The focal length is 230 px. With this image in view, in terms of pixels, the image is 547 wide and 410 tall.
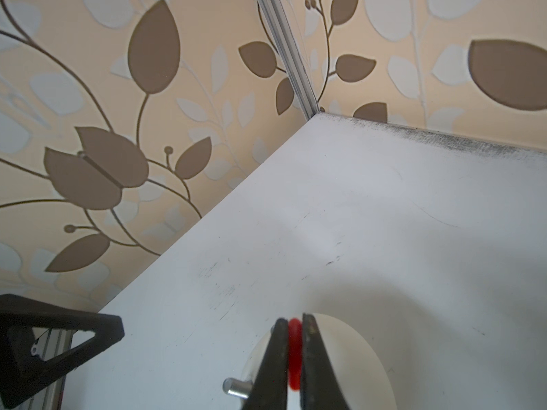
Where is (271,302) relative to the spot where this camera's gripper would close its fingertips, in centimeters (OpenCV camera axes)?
(-1.0, 7.5, 22.3)

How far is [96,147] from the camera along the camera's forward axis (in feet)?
1.508

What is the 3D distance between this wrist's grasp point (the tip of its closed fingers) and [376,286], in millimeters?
206

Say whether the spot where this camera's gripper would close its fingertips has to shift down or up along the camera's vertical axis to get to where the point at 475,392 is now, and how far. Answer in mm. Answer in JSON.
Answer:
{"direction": "down", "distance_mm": 93}

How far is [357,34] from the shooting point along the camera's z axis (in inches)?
15.29

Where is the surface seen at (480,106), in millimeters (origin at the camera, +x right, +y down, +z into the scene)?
(298, -132, 305)

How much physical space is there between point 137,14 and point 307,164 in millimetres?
390

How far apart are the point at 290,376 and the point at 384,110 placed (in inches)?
19.37

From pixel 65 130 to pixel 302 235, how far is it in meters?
0.446

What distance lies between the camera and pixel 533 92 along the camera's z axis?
0.252 m

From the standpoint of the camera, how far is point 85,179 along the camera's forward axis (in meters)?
0.469

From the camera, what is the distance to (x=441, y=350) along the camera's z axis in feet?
0.662

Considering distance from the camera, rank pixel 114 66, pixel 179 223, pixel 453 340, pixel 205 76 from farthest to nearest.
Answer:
pixel 179 223 > pixel 205 76 > pixel 114 66 > pixel 453 340

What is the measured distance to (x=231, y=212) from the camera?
496 millimetres

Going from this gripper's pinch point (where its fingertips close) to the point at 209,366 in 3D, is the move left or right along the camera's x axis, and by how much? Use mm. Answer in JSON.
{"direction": "left", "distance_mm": 90}

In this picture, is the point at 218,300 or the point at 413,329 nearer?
the point at 413,329

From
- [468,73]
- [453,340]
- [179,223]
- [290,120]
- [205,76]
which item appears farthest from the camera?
[290,120]

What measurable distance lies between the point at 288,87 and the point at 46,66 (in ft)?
1.522

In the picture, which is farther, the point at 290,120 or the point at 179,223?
the point at 290,120

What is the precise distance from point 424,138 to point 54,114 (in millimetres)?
625

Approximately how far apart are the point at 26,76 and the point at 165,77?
0.639 feet

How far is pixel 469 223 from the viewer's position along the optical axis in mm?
253

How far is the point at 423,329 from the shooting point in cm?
21.8

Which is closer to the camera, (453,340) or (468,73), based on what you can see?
(453,340)

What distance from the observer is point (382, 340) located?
9.02 inches

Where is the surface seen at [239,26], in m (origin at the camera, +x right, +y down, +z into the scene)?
(-0.072, -0.361, 0.498)

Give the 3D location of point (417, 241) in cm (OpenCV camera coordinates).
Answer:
(17.8, 4.2, 27.0)
